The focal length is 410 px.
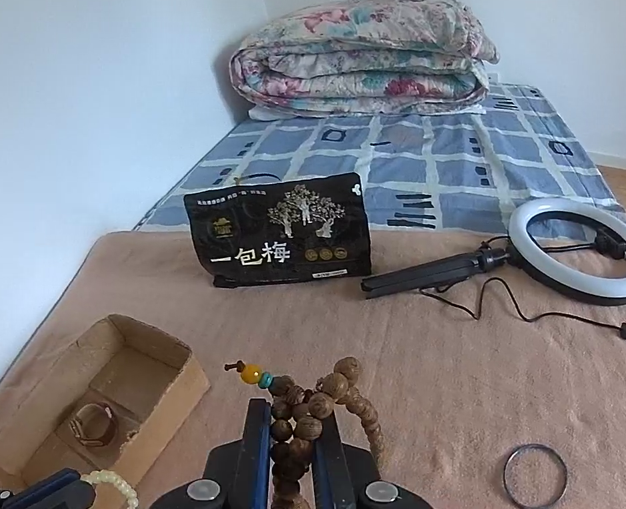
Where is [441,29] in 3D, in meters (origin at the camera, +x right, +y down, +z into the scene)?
(0.332, -0.583, 0.904)

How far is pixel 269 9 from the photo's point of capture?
140.8 centimetres

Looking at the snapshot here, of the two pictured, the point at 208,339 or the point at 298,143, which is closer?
the point at 208,339

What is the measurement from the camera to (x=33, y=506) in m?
0.146

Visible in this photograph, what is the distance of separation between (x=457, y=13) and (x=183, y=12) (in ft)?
2.347

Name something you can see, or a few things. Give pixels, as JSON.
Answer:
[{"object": "long brown wooden bead necklace", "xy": [297, 441]}, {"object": "dark bangle", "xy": [535, 475]}]

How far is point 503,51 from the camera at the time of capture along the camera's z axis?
1295mm

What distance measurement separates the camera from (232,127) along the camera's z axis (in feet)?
4.051

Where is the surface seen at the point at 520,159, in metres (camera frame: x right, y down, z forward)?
(0.469, -0.224, 0.831)

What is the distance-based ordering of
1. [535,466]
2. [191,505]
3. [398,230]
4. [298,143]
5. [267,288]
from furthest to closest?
[298,143], [398,230], [267,288], [535,466], [191,505]

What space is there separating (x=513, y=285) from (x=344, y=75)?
80.6 cm

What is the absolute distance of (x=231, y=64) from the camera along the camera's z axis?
1072mm

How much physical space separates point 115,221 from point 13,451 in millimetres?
528

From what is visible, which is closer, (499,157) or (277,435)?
(277,435)

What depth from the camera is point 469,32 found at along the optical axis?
0.897 m

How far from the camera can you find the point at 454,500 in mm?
305

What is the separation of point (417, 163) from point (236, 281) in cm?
49.5

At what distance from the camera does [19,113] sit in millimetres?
530
